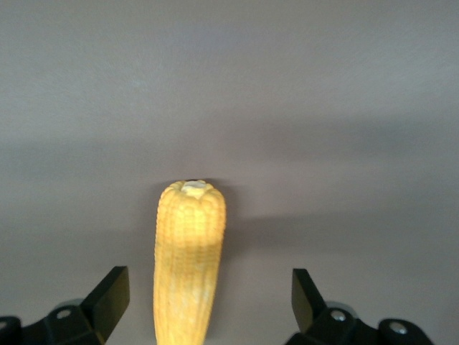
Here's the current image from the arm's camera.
With the gripper as reference, the corn at x=188, y=259 sits to the left.
